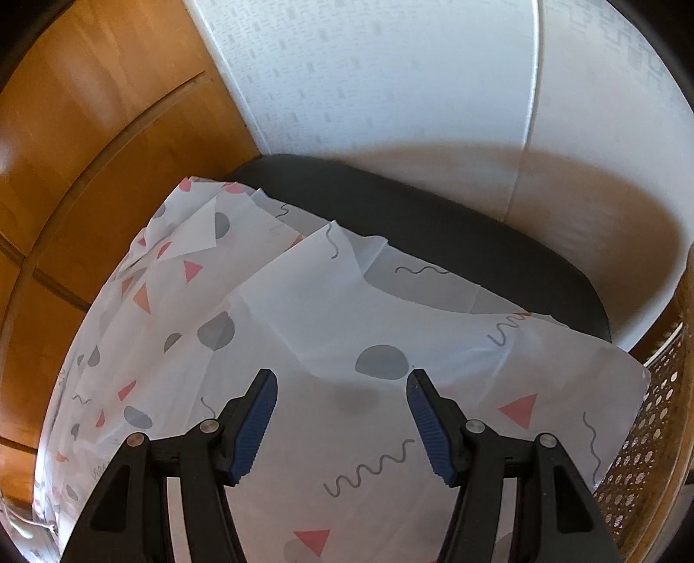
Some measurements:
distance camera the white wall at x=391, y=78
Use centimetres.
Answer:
Maybe 18.4 centimetres.
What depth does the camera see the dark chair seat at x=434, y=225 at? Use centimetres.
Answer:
Depth: 23.7 centimetres.
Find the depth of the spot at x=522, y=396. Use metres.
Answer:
0.140 metres or so.
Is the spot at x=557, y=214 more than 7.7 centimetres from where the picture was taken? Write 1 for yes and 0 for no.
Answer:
1
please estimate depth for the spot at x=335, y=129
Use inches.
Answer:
The depth is 11.3 inches.
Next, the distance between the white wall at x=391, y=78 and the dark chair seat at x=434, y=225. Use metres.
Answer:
It comes to 0.155 metres.
